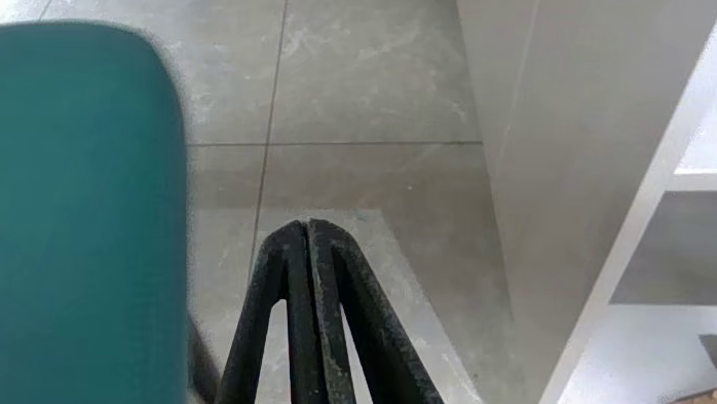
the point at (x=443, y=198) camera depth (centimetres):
111
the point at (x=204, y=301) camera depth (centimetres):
94
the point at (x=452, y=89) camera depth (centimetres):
131
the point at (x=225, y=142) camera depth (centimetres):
121
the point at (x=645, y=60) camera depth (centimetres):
53
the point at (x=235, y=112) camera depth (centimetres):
128
